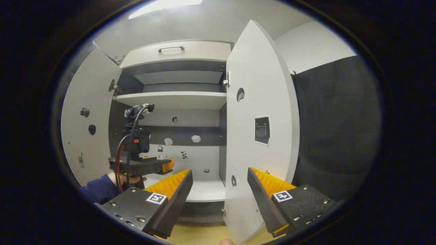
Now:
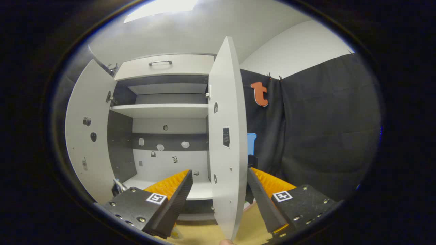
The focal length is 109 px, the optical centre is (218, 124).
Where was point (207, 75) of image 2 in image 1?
[224, 62]
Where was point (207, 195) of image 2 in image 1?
[218, 197]
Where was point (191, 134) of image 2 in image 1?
[202, 127]
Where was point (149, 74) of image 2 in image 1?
[158, 59]
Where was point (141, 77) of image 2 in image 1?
[149, 63]
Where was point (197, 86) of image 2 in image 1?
[211, 75]
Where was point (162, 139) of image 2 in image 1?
[171, 132]
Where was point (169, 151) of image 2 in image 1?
[178, 146]
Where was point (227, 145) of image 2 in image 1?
[264, 139]
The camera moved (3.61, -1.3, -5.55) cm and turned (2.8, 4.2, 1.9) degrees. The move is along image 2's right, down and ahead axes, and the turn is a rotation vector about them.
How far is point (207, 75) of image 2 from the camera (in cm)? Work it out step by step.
In image 1: (224, 62)
Lens distortion: too large to triangulate
Depth by eye ≈ 43.6 cm
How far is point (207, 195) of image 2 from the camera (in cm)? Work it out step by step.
In image 1: (218, 197)
Lens distortion: too large to triangulate
Depth by eye ≈ 36.5 cm
